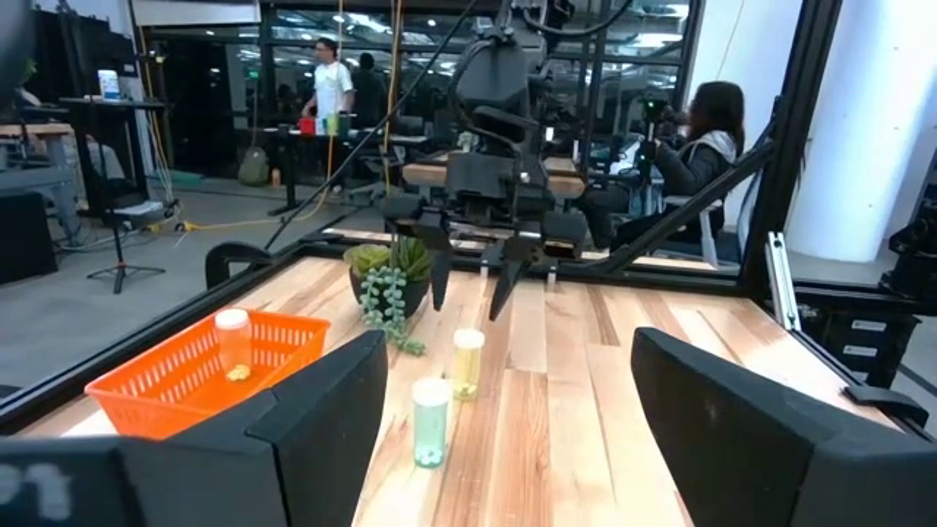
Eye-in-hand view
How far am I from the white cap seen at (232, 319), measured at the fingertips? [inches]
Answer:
About 15.2 inches
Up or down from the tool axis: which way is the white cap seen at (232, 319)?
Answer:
Down
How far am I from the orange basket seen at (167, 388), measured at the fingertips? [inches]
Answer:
About 14.9 inches
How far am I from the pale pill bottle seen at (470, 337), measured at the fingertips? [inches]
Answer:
About 12.3 inches
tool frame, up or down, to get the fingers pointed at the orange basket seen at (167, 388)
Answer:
Down
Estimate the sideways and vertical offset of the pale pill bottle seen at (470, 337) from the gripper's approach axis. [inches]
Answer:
0.5 inches to the left and 5.7 inches down
